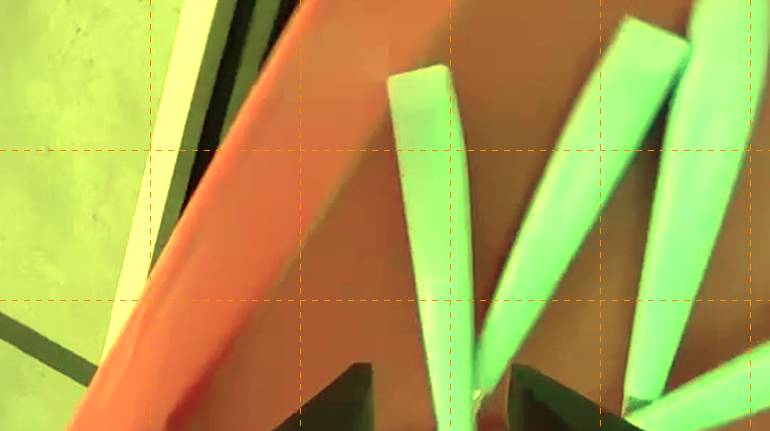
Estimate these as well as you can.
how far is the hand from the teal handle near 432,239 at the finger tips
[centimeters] 5.8
